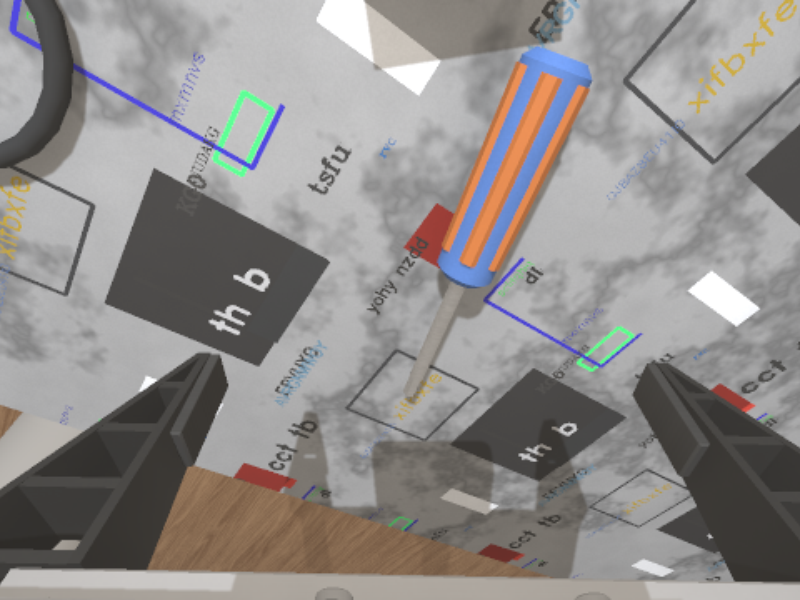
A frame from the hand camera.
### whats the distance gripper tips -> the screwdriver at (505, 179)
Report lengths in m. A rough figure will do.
roughly 0.06 m

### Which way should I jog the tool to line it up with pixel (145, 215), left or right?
left

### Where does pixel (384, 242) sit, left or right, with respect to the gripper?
left

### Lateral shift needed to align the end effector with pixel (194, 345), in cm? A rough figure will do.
left 10 cm

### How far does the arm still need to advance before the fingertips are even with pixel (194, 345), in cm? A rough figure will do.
roughly 6 cm

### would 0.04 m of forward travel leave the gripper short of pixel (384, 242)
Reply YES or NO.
YES

